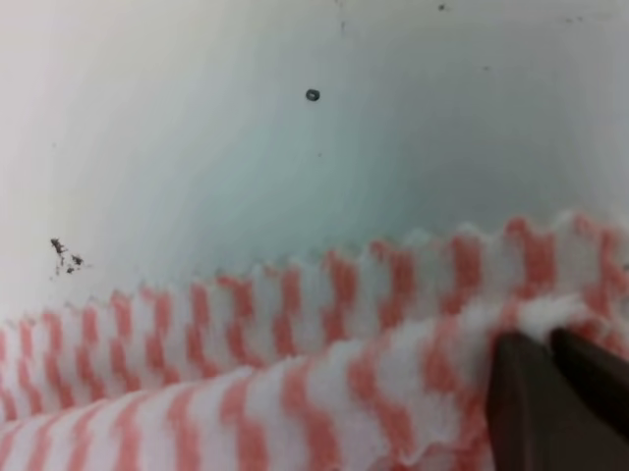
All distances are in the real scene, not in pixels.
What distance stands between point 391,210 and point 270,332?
47 millimetres

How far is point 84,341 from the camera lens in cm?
18.9

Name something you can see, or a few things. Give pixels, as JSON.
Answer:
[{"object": "towel", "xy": [294, 373]}]

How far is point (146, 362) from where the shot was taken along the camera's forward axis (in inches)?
7.03

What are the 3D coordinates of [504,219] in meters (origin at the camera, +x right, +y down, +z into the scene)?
(0.044, -0.008, 0.132)

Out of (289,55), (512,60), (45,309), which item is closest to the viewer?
(512,60)

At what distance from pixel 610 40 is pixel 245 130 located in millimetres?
87

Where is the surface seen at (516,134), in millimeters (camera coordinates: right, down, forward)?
(46, -26, 130)

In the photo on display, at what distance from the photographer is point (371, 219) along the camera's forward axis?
145mm

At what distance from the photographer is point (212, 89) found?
0.165 metres

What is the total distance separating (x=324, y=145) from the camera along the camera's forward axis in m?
0.149

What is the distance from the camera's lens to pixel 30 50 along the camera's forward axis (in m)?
0.197

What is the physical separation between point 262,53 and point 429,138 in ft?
0.167

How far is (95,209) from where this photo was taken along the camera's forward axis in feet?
0.611

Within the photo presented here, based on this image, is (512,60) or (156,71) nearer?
(512,60)

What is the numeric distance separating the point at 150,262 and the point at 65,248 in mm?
36

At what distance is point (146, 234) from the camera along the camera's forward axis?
0.580 ft

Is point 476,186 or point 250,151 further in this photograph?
point 250,151
